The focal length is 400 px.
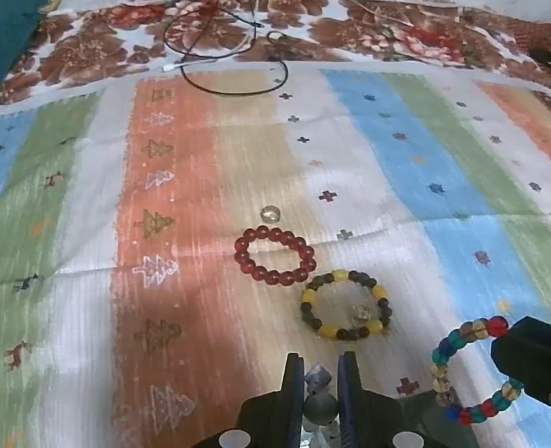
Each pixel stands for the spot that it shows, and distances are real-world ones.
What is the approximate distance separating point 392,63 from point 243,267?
23.24 inches

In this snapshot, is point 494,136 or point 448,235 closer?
point 448,235

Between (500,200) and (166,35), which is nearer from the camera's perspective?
(500,200)

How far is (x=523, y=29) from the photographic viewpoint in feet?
2.980

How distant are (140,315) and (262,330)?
10.7cm

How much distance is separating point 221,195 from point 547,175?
1.622 ft

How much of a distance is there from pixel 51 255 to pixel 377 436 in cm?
38.5

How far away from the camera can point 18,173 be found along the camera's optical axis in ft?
1.509

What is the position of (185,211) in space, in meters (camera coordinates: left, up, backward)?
(0.095, 0.014, -0.412)

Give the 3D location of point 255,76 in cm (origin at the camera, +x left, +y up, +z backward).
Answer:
(3.7, 24.9, -63.8)

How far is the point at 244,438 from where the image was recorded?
7.4 centimetres

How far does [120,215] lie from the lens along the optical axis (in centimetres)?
40.4

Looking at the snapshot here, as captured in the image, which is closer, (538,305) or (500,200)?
(538,305)

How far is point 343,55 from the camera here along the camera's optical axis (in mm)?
736

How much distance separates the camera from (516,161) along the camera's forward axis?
534 millimetres

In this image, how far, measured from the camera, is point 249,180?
0.451 m

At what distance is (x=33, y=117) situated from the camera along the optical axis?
559 millimetres

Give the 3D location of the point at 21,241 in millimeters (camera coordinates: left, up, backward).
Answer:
(286, -10, -377)

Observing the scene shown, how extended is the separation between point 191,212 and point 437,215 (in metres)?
0.272

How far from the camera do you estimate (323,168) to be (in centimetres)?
47.2

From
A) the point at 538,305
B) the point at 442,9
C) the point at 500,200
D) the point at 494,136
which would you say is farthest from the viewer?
the point at 442,9

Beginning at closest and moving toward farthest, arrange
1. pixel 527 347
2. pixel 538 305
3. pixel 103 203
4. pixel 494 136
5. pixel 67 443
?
pixel 527 347 → pixel 67 443 → pixel 538 305 → pixel 103 203 → pixel 494 136

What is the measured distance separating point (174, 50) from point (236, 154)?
36.4 centimetres
